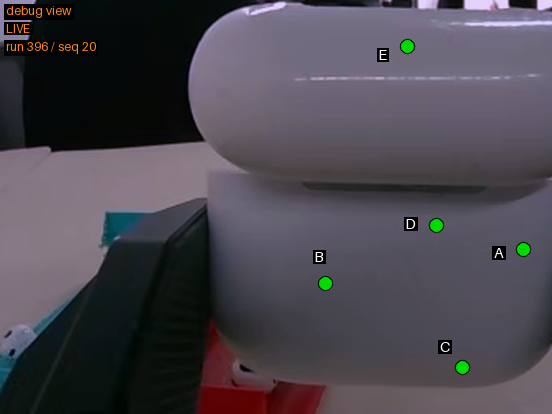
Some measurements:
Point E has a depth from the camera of 8 cm.
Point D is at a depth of 8 cm.
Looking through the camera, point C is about 9 cm away.
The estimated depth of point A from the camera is 8 cm.
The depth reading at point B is 9 cm.
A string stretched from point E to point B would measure 3 cm.
